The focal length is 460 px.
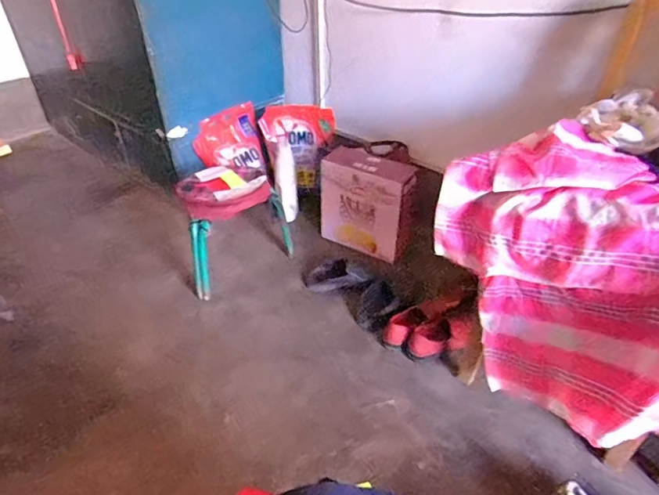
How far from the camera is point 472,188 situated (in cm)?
89.2

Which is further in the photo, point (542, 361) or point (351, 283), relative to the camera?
point (351, 283)

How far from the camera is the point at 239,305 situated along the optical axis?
4.569 ft

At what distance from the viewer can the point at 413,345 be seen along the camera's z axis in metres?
1.194

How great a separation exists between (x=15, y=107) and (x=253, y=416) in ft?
6.297

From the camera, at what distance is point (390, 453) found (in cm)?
99.8

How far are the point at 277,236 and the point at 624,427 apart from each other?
107.8cm

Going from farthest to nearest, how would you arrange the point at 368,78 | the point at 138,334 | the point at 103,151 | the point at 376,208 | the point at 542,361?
1. the point at 103,151
2. the point at 368,78
3. the point at 376,208
4. the point at 138,334
5. the point at 542,361

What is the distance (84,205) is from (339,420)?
1812 mm

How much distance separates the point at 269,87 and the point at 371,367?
1.144m

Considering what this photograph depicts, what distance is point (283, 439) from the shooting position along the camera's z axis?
1.057 metres

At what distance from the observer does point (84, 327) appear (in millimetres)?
1301

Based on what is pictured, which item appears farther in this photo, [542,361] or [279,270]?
[279,270]

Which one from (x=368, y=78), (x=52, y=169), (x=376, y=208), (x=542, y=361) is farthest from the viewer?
(x=52, y=169)

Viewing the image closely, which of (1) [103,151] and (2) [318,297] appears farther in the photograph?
(1) [103,151]

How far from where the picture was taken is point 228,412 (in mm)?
1119

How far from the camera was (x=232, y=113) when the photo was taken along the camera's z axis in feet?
5.517

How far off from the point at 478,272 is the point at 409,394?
367 millimetres

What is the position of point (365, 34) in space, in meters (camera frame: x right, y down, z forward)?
(0.121, -0.708, 1.520)

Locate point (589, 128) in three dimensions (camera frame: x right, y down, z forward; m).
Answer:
(0.510, -0.233, 0.895)

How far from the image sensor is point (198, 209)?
1.276 meters

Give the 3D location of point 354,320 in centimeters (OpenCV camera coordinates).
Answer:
(7.3, 21.0, 131.2)

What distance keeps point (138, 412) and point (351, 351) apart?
548mm
